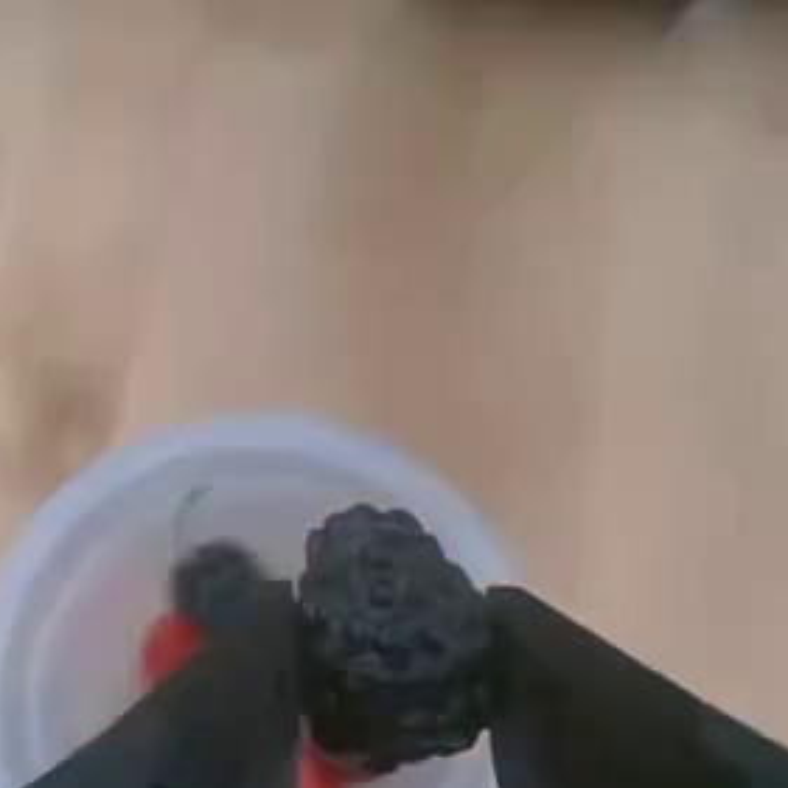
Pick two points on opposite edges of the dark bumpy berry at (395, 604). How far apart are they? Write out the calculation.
Real size ≈ 2.8 cm
Opposite edges: (391, 510), (402, 765)
Apparent size = √((402 - 391)² + (765 - 510)²) = 255 px
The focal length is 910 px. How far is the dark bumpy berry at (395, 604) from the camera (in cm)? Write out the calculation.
Depth = focal length · real size / apparent size = 910 · 2.8 / 255 = 10.0 cm
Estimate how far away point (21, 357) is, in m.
0.272
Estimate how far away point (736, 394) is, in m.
0.276
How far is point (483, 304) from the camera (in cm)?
28.3
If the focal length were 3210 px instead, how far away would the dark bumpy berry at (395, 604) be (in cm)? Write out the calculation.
Depth = focal length · real size / apparent size = 3210 · 2.8 / 255 = 35.2 cm
